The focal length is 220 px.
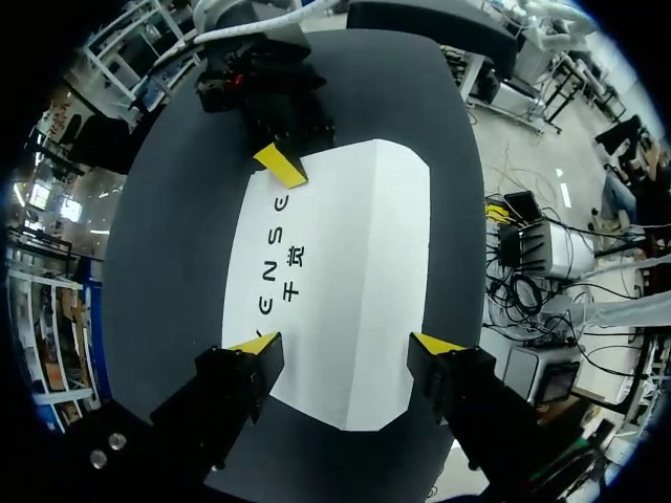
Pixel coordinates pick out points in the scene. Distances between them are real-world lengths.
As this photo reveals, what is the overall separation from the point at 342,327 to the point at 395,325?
0.03 metres

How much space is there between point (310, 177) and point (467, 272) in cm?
18.0

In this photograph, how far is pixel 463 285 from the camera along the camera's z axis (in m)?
0.21

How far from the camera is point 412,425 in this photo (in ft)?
0.61

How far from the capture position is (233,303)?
184 mm

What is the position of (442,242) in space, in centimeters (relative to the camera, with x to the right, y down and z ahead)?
(10.3, -1.7, 21.7)

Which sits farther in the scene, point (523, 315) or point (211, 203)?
point (523, 315)

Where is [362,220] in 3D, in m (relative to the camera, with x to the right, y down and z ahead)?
(0.010, -0.023, 0.130)

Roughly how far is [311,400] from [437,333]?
14.2cm

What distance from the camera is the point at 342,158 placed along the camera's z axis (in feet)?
0.49

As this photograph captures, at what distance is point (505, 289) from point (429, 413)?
866 mm

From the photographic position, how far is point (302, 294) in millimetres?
142

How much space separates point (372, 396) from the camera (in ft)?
0.38

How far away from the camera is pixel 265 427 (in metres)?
0.20

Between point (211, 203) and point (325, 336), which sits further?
point (211, 203)

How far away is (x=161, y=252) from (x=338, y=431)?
343 mm

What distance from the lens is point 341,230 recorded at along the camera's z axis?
13.7 cm

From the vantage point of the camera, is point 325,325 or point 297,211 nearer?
point 325,325

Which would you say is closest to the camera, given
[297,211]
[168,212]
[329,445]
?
[297,211]

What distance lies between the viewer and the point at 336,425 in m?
0.11

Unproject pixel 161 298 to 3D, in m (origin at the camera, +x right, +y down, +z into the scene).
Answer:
(-0.269, 0.058, 0.238)

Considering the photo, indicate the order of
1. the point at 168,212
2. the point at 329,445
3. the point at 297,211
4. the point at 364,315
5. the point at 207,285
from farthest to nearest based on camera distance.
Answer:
1. the point at 168,212
2. the point at 207,285
3. the point at 329,445
4. the point at 297,211
5. the point at 364,315

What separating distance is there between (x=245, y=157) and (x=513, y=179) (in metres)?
1.39
